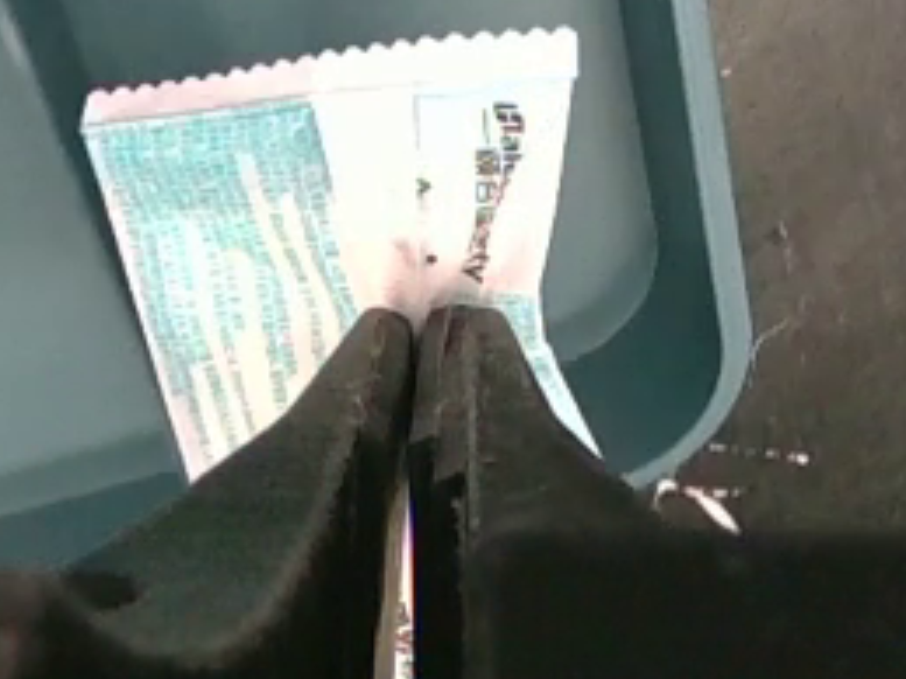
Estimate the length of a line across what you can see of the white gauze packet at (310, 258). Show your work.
Actual span ≈ 5.2 cm
Endpoints: (129, 275), (550, 237)
Span in pixels = √((550 − 129)² + (275 − 237)²) = 423 px
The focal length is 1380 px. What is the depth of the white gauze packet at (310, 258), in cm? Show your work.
Distance from the camera = focal length × actual span ÷ span in pixels = 1380 × 5.2 ÷ 423 = 17.0 cm
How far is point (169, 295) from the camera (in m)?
0.170
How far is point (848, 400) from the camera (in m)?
0.232
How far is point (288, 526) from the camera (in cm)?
8.4
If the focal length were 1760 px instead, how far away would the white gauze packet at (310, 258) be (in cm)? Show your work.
Distance from the camera = focal length × actual span ÷ span in pixels = 1760 × 5.2 ÷ 423 = 21.6 cm
